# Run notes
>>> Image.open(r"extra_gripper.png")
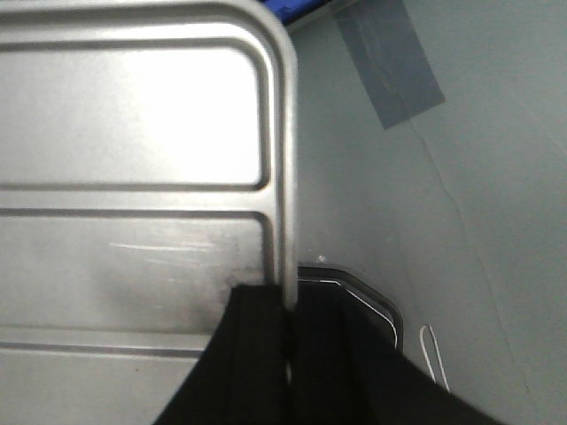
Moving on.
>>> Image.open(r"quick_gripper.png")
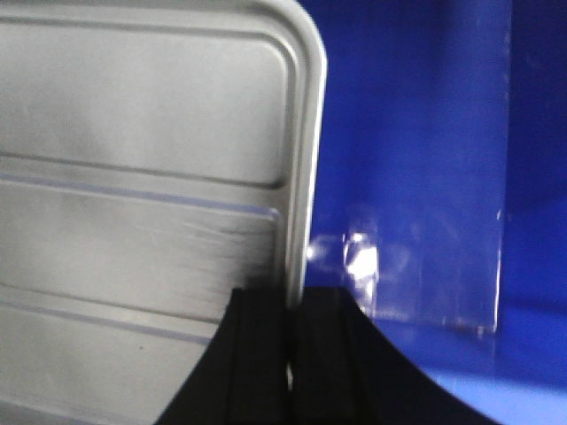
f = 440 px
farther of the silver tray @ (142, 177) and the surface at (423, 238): The surface at (423, 238)
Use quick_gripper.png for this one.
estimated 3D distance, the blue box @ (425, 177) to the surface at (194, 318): 24.9 cm
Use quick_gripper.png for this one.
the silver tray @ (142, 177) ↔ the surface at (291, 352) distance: 6.6 cm
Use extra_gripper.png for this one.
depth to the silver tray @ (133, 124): 11.6 cm
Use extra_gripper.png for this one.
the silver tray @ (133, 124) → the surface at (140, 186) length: 1.7 cm
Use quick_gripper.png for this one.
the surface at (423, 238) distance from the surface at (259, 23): 25.4 cm
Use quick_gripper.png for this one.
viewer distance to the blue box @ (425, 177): 33.2 cm
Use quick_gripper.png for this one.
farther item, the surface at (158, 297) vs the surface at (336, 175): The surface at (336, 175)
